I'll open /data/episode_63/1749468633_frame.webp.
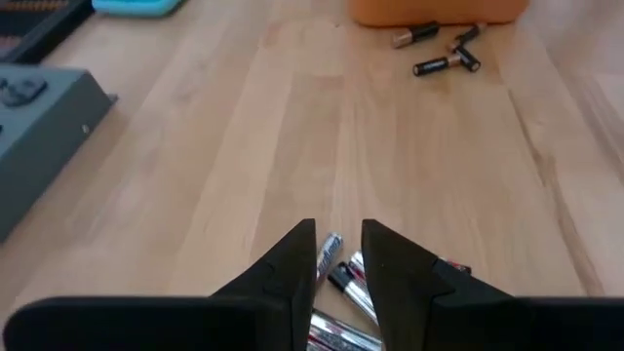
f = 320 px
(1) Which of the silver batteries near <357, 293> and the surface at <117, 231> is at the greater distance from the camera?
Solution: surface at <117, 231>
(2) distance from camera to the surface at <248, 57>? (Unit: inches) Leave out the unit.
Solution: 13
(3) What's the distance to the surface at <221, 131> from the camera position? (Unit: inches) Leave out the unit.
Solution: 10
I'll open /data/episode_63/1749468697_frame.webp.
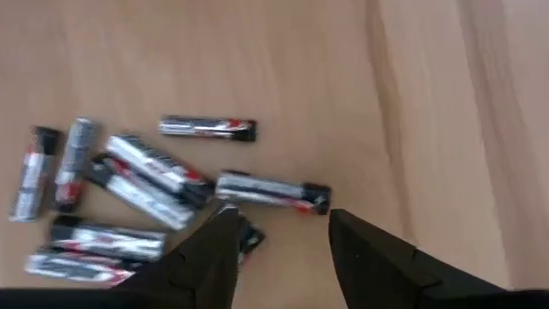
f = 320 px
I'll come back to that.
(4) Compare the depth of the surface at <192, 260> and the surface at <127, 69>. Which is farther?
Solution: surface at <127, 69>
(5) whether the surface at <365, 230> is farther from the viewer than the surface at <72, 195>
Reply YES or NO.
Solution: NO
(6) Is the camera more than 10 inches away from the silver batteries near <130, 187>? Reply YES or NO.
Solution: NO
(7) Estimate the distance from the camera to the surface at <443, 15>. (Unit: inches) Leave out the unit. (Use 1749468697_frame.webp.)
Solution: 6
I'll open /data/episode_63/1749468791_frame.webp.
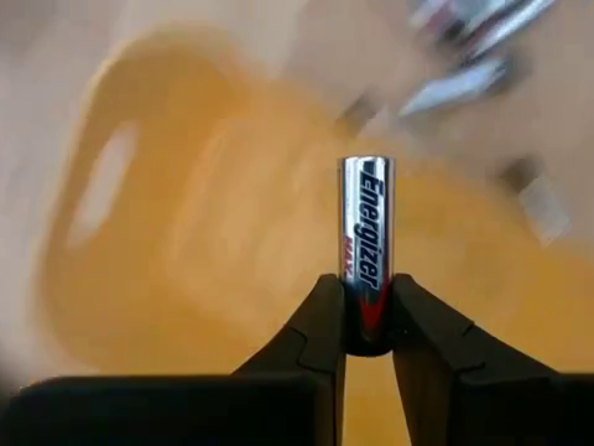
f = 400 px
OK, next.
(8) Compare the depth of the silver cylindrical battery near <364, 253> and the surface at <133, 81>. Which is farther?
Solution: surface at <133, 81>
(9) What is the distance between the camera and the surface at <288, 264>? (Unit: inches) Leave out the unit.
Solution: 9
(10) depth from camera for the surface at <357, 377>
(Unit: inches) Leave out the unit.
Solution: 9
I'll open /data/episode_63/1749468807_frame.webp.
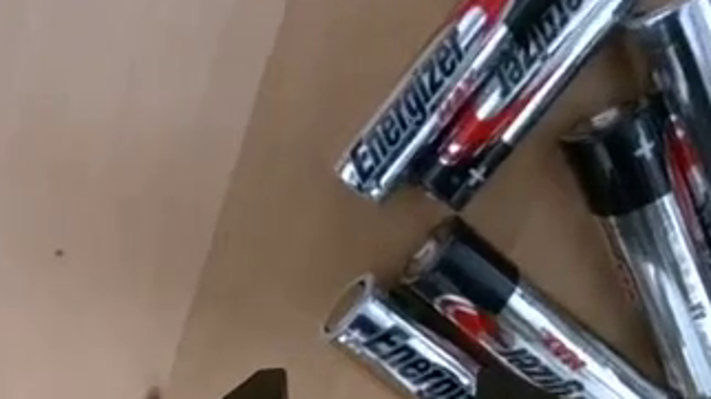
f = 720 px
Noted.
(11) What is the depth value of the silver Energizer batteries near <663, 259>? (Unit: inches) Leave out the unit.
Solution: 4
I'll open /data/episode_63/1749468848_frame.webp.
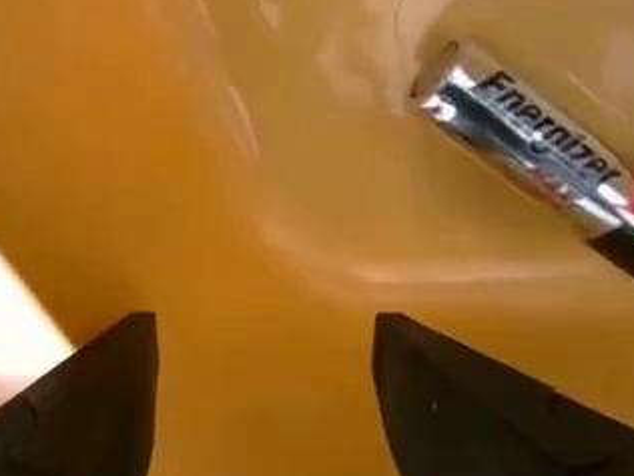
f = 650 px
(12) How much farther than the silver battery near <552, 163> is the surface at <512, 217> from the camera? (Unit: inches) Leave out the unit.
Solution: 1
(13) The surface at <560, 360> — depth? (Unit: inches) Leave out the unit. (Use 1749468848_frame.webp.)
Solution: 5
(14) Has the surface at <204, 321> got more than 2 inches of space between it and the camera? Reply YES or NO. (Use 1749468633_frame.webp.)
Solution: NO
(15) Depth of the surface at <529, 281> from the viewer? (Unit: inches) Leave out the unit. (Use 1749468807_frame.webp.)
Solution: 4
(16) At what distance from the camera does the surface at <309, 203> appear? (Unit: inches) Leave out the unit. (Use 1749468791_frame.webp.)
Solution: 8
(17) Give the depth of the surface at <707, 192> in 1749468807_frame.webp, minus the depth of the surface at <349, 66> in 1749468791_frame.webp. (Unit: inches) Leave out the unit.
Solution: -3
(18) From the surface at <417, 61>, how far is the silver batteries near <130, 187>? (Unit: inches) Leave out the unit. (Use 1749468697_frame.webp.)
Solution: 6
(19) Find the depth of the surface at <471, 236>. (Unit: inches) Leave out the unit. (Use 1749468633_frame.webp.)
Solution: 7
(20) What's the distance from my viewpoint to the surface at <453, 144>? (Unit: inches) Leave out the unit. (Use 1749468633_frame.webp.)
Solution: 9
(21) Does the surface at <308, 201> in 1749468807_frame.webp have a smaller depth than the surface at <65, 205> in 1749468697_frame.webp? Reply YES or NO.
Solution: YES
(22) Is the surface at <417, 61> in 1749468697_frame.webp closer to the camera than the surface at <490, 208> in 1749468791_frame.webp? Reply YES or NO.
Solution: YES
